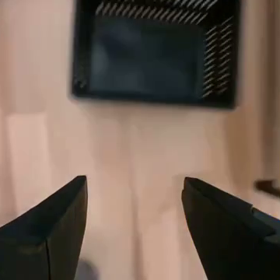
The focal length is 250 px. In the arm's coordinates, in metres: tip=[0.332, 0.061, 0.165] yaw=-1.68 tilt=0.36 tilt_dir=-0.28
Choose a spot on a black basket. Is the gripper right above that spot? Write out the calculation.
Black basket: at (155, 50)
Going straight down, the gripper lands at: (114, 156)
Error right in the picture ≈ 0.046 m
Error up in the picture ≈ 0.122 m
Picture right, in the arm's axes = (cos(yaw), sin(yaw)) = (cos(-1.68), sin(-1.68)) = (-0.109, -0.994)
Picture up, in the arm's axes = (-sin(yaw), cos(yaw)) = (0.994, -0.109)
Move = error right * picture right + error up * picture up = 0.046 * (-0.109, -0.994) + 0.122 * (0.994, -0.109) = (0.116, -0.059) m
New position = tip + move = (0.332, 0.061) + (0.116, -0.059) = (0.448, 0.002) m
Distance to move = sqrt(0.116^2 + (-0.059)^2) = 0.130 m
Lined up (within 0.02 m)? 0.130 >= 0.02, so no
